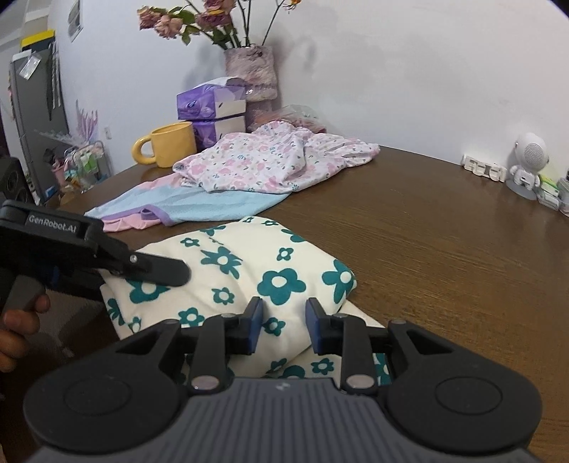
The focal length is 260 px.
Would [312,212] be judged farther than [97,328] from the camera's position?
Yes

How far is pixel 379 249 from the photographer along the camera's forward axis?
0.263 metres

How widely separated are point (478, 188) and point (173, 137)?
596 millimetres

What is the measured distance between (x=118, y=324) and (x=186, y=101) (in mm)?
543

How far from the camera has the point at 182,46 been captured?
2.336 ft

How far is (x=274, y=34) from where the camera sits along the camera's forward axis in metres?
0.549

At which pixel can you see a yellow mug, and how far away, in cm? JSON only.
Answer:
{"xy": [170, 144], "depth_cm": 48.2}

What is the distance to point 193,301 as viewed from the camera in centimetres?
14.6

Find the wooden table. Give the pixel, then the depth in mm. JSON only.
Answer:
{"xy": [444, 249], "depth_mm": 256}

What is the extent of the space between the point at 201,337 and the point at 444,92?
61.3cm

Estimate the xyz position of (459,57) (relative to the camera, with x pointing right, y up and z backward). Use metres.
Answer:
(0.363, 0.382, -0.358)

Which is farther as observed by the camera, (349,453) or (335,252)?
(335,252)

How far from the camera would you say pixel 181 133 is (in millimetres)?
481

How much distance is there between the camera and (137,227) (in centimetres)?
31.5

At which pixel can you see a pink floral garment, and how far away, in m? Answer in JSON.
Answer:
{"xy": [270, 160], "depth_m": 0.392}

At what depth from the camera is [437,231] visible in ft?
0.930

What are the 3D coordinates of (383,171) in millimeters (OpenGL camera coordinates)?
(175, 125, -433)

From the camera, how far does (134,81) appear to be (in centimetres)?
93.2

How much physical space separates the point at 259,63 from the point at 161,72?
1.884ft

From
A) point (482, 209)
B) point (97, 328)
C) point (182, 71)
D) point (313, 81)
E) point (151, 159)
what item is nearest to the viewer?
point (97, 328)
